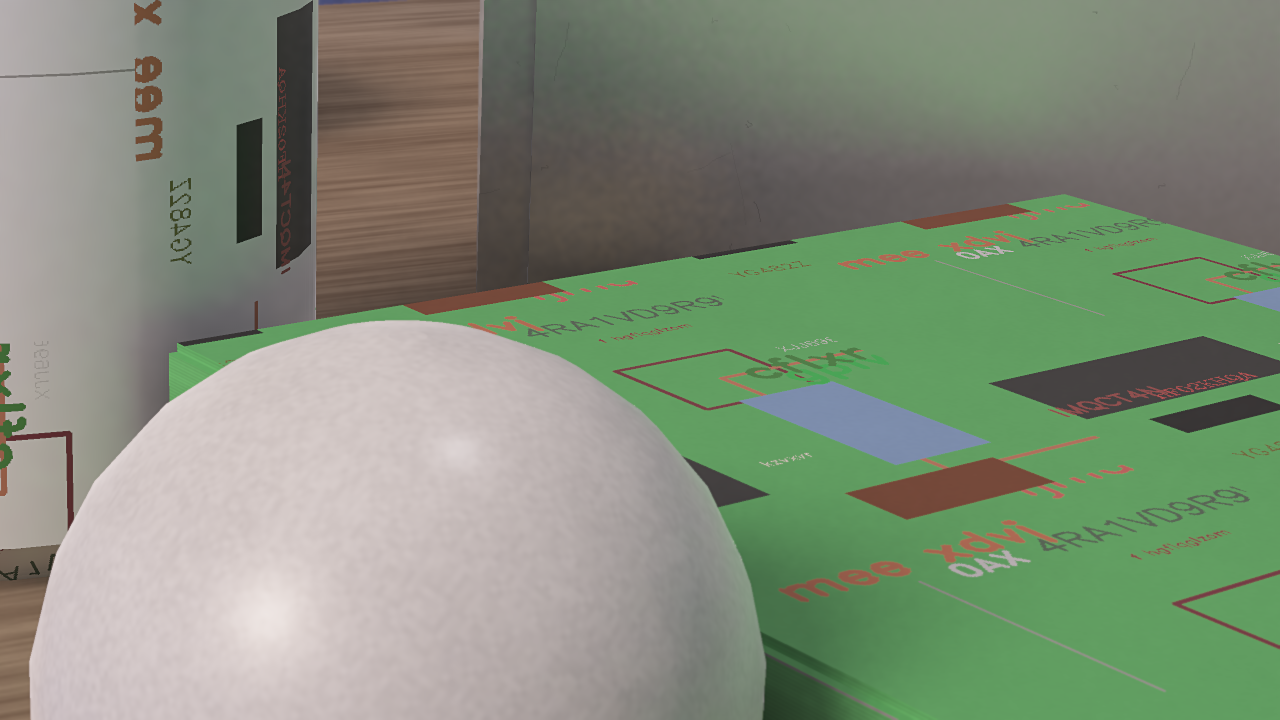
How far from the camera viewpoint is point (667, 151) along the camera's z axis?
39.9 centimetres

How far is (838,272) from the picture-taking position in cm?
34.3

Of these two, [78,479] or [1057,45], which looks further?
[1057,45]

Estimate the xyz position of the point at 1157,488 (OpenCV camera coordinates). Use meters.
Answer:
(0.050, 0.012, 0.272)

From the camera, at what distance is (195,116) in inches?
12.05

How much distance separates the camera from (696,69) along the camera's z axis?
39.6 cm

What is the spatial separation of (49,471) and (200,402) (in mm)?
101

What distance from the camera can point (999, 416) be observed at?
0.957 feet

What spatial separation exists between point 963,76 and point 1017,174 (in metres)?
0.02

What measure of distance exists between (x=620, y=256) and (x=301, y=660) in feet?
0.70

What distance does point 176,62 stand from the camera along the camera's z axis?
0.993 feet

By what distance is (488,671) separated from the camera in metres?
0.20

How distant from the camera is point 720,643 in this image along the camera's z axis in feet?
0.68

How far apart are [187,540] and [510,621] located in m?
0.02

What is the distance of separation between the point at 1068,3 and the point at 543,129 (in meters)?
0.07

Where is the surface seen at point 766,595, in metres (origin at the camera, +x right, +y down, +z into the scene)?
(0.011, 0.020, 0.241)

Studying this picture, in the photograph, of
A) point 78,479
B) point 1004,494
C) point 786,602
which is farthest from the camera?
point 78,479

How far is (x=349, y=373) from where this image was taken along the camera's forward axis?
0.21 metres

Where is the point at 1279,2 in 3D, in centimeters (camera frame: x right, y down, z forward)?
(8.9, -5.0, 39.8)

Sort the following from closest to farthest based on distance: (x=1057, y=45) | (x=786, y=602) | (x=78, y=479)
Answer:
(x=786, y=602) < (x=78, y=479) < (x=1057, y=45)

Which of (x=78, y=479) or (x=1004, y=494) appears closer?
(x=1004, y=494)

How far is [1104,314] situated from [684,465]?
0.404ft
